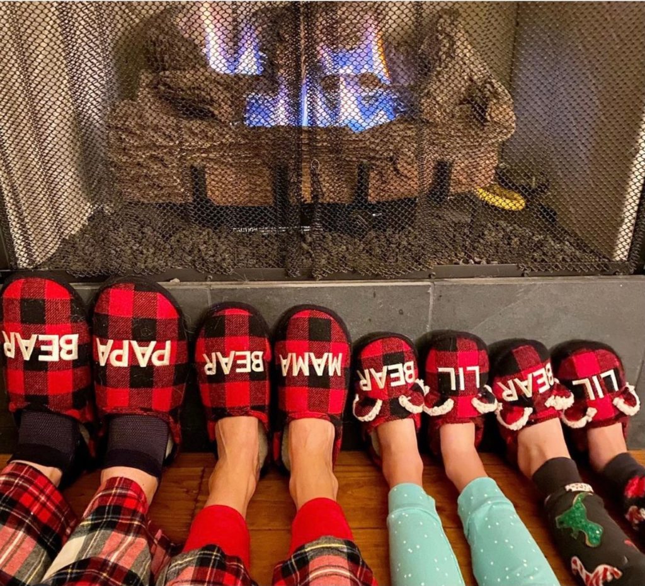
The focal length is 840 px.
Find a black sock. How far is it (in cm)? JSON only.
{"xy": [47, 439], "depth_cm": 109.2}
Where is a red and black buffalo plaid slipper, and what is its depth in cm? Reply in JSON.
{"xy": [140, 351], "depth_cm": 111.2}
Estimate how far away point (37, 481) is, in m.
1.03
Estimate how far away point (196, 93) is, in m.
1.08
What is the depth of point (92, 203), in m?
1.13
